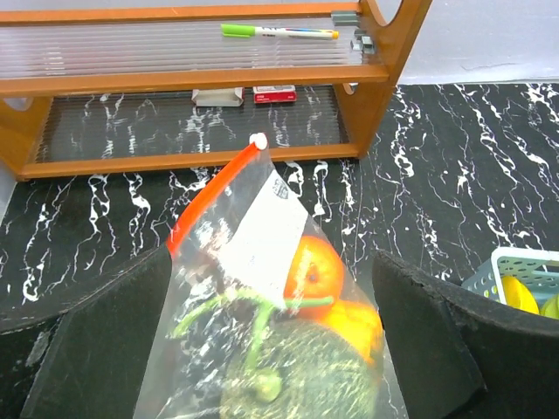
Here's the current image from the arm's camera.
Depth reading at the surface at (50, 314)?
Answer: About 7.7 cm
What's the camera's distance to the surface at (102, 268)?
Answer: About 41.9 cm
What's the distance to the surface at (538, 169) from the camera position?
Answer: About 52.5 cm
Checking: how far is the surface at (455, 42) from my camera right now?
Answer: About 57.2 cm
From where this photo was taken, how far away is the surface at (25, 270)?
Answer: About 41.4 cm
Which lies at a shorter distance from the camera: the surface at (494, 390) or the surface at (74, 217)?
Answer: The surface at (494, 390)
How far is the surface at (74, 217) from the surface at (25, 270)?
Answer: About 8.4 cm
